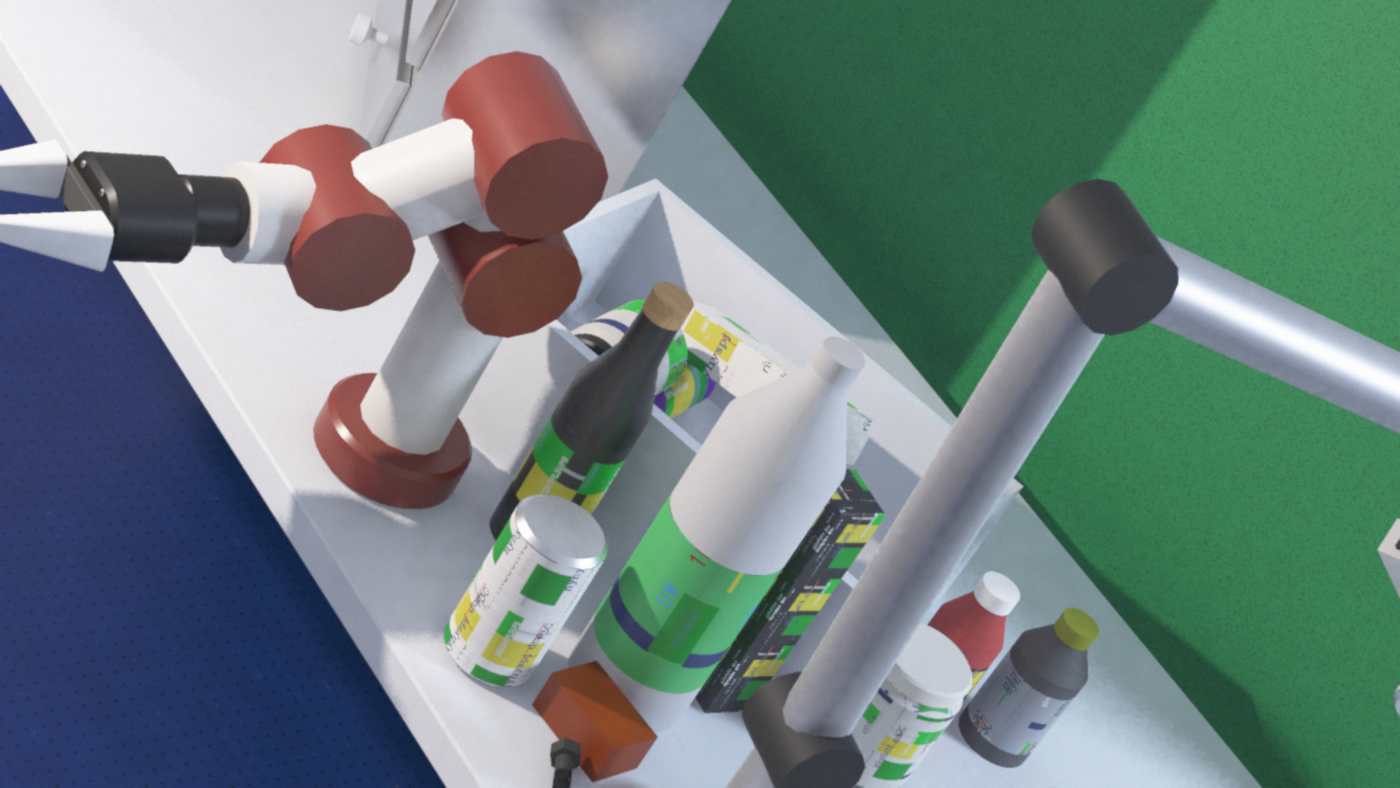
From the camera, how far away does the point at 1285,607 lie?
2247mm

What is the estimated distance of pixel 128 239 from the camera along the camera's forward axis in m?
1.689

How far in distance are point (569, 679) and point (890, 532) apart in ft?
0.958

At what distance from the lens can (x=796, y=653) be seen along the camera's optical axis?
1.936 meters

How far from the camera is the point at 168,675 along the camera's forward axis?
9.580ft

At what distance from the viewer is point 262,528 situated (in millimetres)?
3170

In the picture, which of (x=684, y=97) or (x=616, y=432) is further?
(x=684, y=97)

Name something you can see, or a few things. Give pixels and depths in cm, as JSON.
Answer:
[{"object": "block", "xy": [595, 720], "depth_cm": 180.5}, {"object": "bottle", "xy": [724, 536], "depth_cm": 177.2}]

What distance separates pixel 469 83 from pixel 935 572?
45.1cm

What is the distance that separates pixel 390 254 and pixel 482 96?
118 mm

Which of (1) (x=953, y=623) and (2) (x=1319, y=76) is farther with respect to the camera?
(2) (x=1319, y=76)

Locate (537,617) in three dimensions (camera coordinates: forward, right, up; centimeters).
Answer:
(179.4, -10.5, -14.4)

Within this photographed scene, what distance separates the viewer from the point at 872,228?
255.0cm

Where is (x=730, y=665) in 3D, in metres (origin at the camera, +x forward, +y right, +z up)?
(1.896, 0.021, -0.185)

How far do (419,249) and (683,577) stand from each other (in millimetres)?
500

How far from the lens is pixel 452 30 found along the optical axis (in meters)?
2.115

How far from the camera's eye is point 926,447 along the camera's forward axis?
2.127 meters

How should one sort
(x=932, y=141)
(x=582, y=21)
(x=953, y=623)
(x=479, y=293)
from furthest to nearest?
(x=932, y=141) > (x=582, y=21) > (x=953, y=623) > (x=479, y=293)
